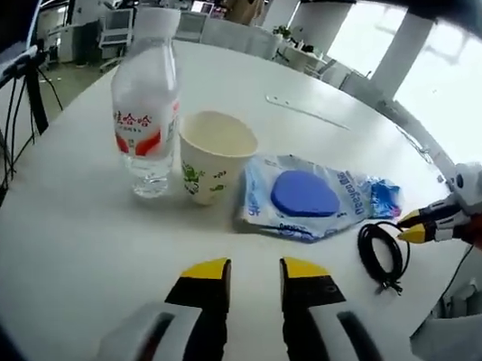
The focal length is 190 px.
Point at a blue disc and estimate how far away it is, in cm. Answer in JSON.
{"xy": [301, 195], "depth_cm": 25.0}
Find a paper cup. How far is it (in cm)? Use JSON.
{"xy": [218, 143], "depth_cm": 19.3}
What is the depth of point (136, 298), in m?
0.114
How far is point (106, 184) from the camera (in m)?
0.171
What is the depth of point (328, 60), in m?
3.837
